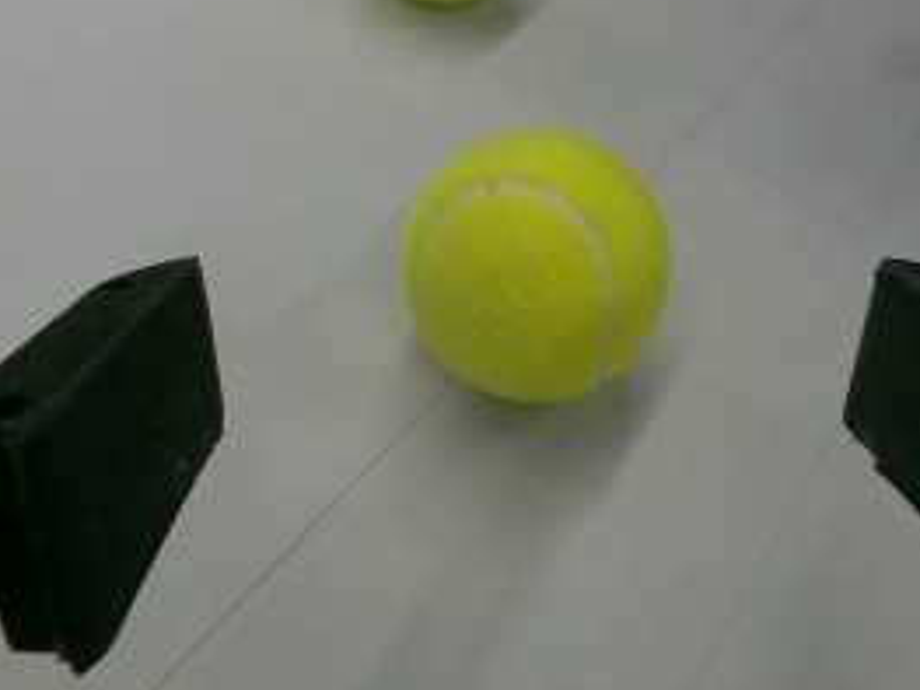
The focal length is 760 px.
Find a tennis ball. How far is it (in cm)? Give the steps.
Pixel: (533, 239)
Endpoints: (536, 131), (536, 401)
Size in the image = 401 - 131 = 270 px
Physical size ~ 6.2 cm
Distance from the camera = focal length * physical size / size in the image = 760 * 6.2 / 270 = 17.5 cm
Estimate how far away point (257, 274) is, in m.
0.224
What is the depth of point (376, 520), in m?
0.185
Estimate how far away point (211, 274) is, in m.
0.222
